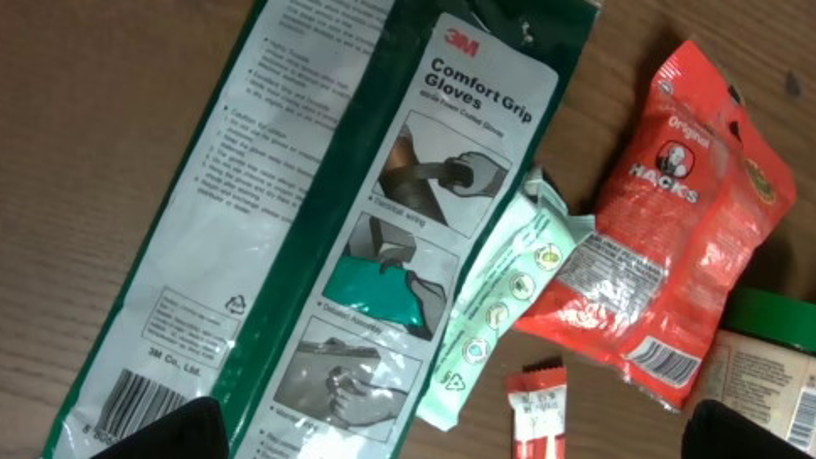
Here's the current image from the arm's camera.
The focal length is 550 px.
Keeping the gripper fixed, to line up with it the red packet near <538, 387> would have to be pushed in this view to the left.
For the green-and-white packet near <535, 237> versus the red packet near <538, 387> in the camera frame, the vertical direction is up.
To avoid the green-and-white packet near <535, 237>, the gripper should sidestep left.
